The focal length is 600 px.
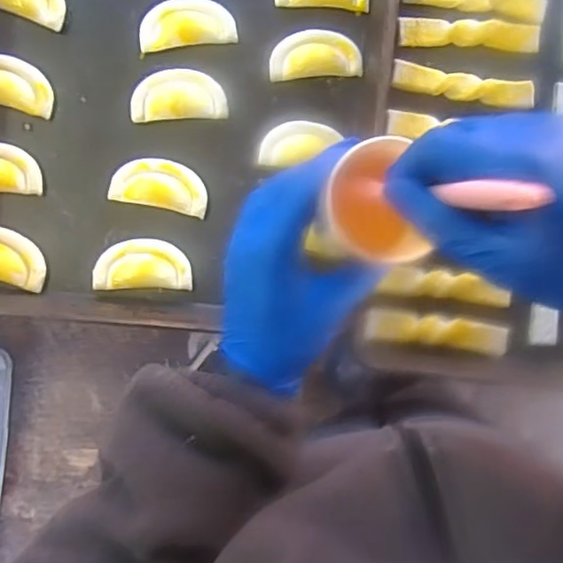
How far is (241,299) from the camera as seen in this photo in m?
0.373

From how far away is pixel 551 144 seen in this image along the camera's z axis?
0.243 metres

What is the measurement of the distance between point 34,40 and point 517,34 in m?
0.442

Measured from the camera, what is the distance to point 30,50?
546mm

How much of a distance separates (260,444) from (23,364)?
1.105 m

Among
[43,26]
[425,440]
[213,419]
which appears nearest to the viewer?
[425,440]

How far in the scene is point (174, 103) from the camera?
546 millimetres

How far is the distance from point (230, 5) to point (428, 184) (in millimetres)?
375

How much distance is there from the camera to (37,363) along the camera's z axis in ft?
4.393

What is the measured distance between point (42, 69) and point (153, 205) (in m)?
0.154

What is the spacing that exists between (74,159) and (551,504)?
1.544 ft

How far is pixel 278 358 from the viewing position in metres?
0.368

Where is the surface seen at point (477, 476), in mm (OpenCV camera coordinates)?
(96, 95, 294)

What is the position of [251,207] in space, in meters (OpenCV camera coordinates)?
(-0.018, -0.048, 0.387)

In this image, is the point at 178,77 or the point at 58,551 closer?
the point at 58,551

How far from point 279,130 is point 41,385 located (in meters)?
1.007

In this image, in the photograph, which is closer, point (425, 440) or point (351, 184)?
point (425, 440)

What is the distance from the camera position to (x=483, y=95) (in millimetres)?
548

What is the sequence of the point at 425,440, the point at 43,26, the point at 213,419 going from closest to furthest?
the point at 425,440 < the point at 213,419 < the point at 43,26

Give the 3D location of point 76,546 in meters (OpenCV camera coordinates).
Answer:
(-0.105, 0.137, 0.342)

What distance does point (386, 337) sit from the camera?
22.01 inches

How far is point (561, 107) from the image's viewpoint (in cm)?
55.1
